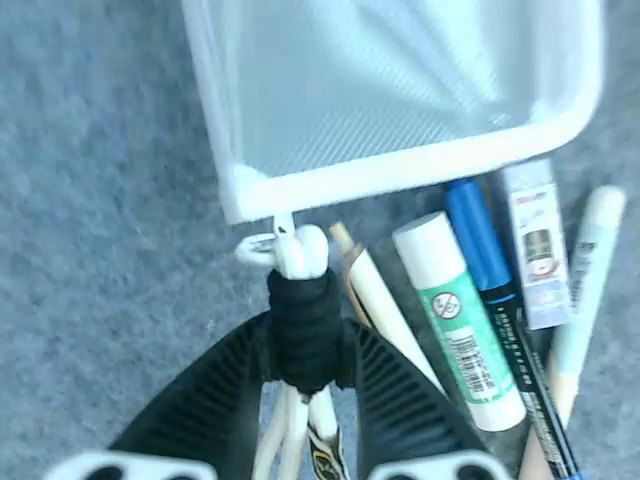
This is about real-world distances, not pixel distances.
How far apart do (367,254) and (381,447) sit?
0.294 ft

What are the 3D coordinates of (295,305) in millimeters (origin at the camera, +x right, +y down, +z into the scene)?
(-9, 16, 114)

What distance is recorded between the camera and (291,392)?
0.119 meters

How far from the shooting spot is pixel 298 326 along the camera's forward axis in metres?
0.114

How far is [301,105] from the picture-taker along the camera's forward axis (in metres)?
0.159

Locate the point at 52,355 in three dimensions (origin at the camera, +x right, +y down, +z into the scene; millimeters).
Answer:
(-103, 42, 167)

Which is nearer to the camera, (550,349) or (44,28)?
(44,28)

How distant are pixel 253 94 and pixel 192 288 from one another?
0.073 metres

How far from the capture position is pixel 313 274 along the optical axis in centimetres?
11.7

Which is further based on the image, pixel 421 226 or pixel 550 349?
pixel 550 349

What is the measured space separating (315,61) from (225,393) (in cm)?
11.5

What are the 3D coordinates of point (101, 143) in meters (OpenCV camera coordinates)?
(-0.080, -0.034, 0.158)

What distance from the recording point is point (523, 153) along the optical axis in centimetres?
16.0

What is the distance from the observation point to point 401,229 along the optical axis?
164 millimetres

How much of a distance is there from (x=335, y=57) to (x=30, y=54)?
0.103 meters

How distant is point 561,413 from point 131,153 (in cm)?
18.7

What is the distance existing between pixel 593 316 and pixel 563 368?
0.075ft

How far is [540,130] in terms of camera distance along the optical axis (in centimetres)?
16.4

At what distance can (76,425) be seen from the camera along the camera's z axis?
0.560 ft

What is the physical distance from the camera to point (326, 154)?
0.161m
